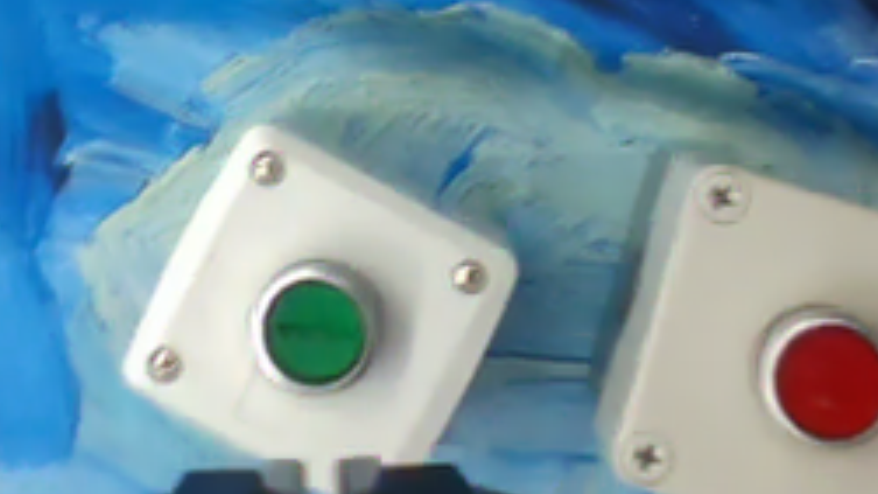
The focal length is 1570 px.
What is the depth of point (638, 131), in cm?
41.7
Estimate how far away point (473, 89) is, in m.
0.42
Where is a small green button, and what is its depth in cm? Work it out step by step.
Location: (313, 317)
Opposite edges: (264, 334), (369, 334)
Size in the image = 369 - 264 = 105 px
True size ~ 2.3 cm
Depth = focal length * true size / size in the image = 1570 * 2.3 / 105 = 34.4 cm
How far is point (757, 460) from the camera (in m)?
0.34
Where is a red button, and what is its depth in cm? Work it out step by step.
Location: (834, 376)
Opposite edges: (830, 324), (830, 439)
Size in the image = 439 - 324 = 115 px
True size ~ 2.4 cm
Depth = focal length * true size / size in the image = 1570 * 2.4 / 115 = 32.8 cm
